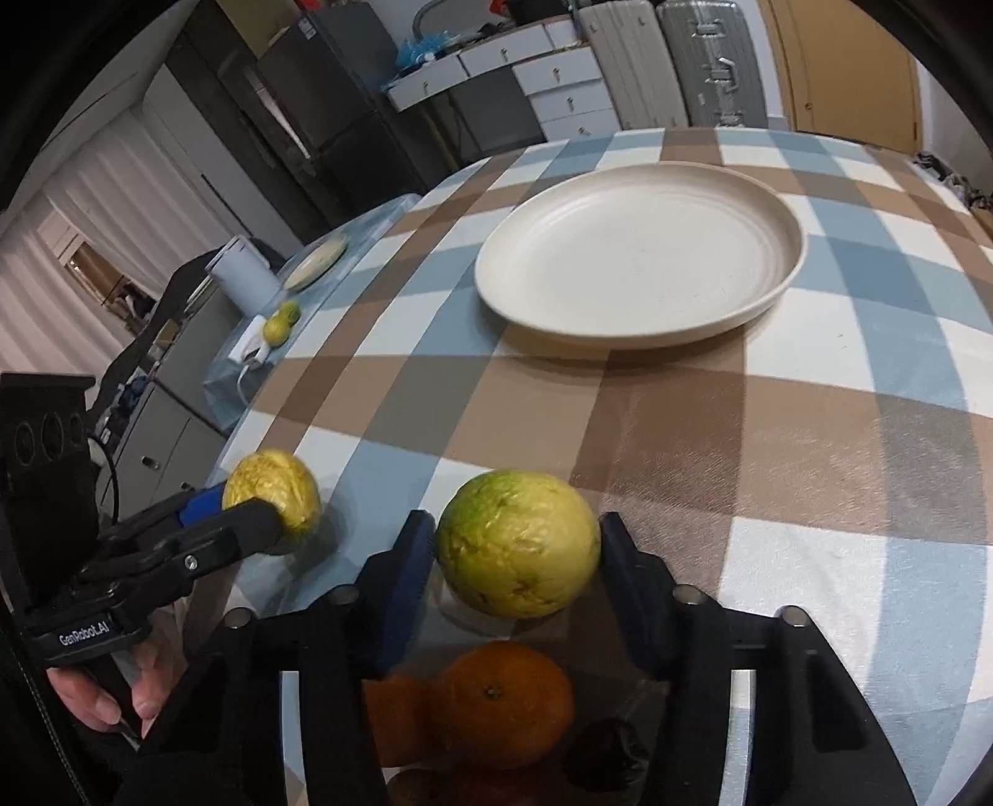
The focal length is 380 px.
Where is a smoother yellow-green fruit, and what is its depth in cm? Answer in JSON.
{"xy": [519, 538], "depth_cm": 9.6}
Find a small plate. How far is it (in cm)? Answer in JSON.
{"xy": [663, 253], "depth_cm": 19.8}
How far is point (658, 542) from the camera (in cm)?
12.3
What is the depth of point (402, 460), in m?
0.193
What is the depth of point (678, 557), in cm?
11.7
